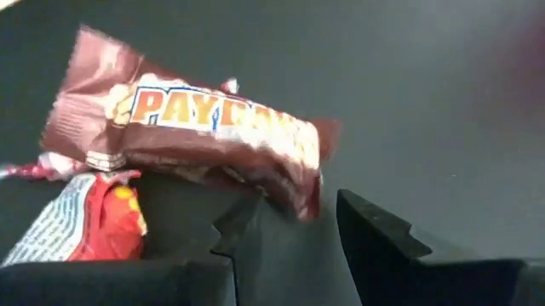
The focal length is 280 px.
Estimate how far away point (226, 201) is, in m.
0.110
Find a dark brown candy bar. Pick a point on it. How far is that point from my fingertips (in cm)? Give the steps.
Where the fingertips would meet: pixel (301, 202), depth ≈ 10.9 cm
Dark brown candy bar: pixel (139, 119), depth ≈ 8.8 cm
Ahead = object depth - fingertip depth = 8.8 - 10.9 = -2.1 cm
Right of the fingertips ≈ -5.4 cm
Down from the fingertips ≈ -3.0 cm
Straight-line distance = √(ahead² + right² + down²) = √((-2.1)² + (-5.4)² + (-3.0)²) = 6.5 cm
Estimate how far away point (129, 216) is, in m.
0.085
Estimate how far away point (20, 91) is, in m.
0.113
